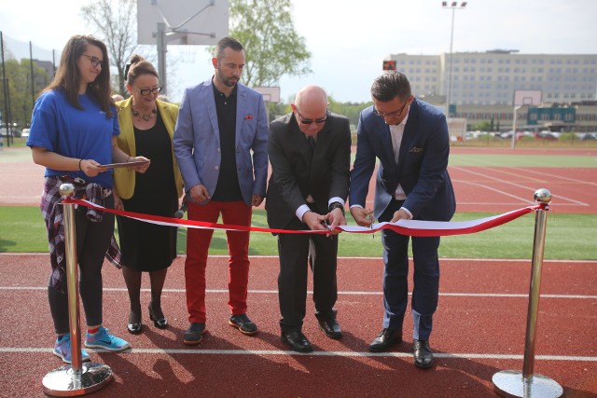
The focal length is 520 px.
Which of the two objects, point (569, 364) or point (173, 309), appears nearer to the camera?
point (569, 364)

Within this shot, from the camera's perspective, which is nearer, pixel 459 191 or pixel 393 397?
pixel 393 397

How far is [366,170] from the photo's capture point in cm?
402

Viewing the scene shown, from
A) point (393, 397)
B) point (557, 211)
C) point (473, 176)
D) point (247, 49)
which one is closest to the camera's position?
point (393, 397)

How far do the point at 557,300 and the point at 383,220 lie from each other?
2405 millimetres

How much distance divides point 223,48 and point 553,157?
3206 centimetres

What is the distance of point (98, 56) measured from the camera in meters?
3.55

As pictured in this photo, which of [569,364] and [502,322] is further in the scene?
[502,322]

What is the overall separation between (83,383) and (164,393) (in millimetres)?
522

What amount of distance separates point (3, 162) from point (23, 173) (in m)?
5.90

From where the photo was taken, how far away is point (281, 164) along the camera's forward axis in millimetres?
3951

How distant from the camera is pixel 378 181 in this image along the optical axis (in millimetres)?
4035

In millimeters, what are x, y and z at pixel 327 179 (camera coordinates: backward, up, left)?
(-4055, 151, -227)

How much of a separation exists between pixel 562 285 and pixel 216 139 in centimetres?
408

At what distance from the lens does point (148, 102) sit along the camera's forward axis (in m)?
4.12

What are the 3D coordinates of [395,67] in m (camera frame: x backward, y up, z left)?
(-12.98, 3.25, -2.39)

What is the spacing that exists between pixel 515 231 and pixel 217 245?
4.94 m

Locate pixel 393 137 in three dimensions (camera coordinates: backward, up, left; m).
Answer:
(-3.82, 0.45, -0.69)

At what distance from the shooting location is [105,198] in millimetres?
3719

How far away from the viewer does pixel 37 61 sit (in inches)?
3029

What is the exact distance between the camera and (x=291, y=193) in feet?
12.8

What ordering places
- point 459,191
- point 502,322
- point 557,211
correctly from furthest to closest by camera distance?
point 459,191, point 557,211, point 502,322

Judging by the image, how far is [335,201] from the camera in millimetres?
3848
